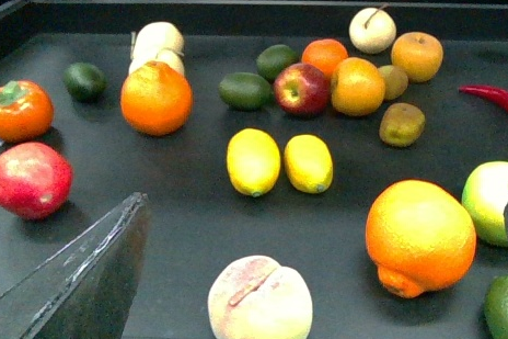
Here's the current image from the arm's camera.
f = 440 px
If the right half of the photo were blacked out, could you still see the knobbed orange at (419,235)? -> No.
Suppose you trimmed away the right half of the picture. Would most of the pomegranate at (31,179) remain? -> Yes.
With zero at the image's left edge, would a horizontal ruler reading at the dark shelf tier at (180,174) exceed one at the knobbed orange at (419,235)? -> No.
If I exchange the positions of the dark shelf tier at (180,174) and the pomegranate at (31,179), which way does the dark shelf tier at (180,174) travel in this photo, left or right? -> Left.
